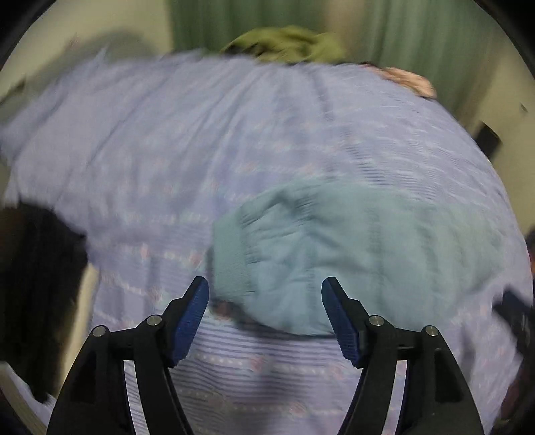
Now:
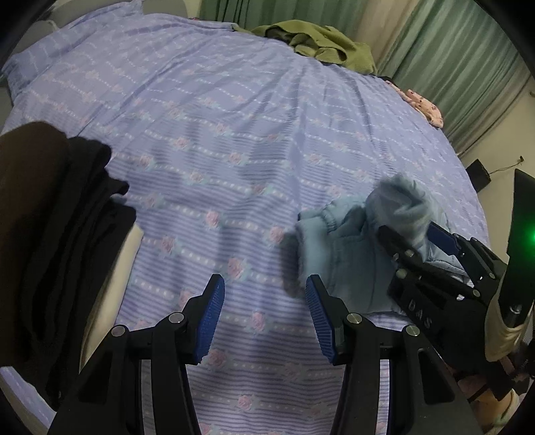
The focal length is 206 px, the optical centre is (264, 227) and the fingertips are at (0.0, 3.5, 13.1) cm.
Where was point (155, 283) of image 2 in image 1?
[106, 311]
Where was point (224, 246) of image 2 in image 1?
[150, 276]
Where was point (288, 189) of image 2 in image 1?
[208, 210]
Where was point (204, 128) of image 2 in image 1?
[145, 166]
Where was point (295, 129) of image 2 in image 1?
[224, 144]
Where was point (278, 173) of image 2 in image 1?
[197, 197]
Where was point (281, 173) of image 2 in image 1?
[200, 196]
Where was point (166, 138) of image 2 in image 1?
[115, 183]
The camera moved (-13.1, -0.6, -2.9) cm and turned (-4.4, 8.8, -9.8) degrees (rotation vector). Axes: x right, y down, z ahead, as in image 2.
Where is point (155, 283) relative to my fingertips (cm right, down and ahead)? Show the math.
Match in image 1: (106, 311)
Lens distortion: too large to triangulate
Depth ≈ 19.8 cm
Right of the camera ≈ -12.0 cm
Down from the camera ≈ 6.1 cm
Offset = (right, down, depth) − fingertips = (-12.0, 6.1, 19.8) − (0.0, 3.5, 13.1) = (-12.0, 2.6, 6.7) cm
If I closed now, would that point be between the fingertips? no
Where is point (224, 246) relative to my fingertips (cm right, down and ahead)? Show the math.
Match in image 1: (150, 276)
Lens distortion: too large to triangulate
Depth ≈ 22.7 cm
Right of the camera = (x − centre x) × depth ÷ focal length = (224 − 264) × 22.7 ÷ 206 = -4.4 cm
Down from the camera = (y − centre y) × depth ÷ focal length = (246 − 227) × 22.7 ÷ 206 = 2.1 cm
Offset = (right, down, depth) − fingertips = (-4.4, 2.1, 22.7) − (0.0, 3.5, 13.1) = (-4.4, -1.4, 9.6) cm
If I closed now, would that point be between the fingertips? no
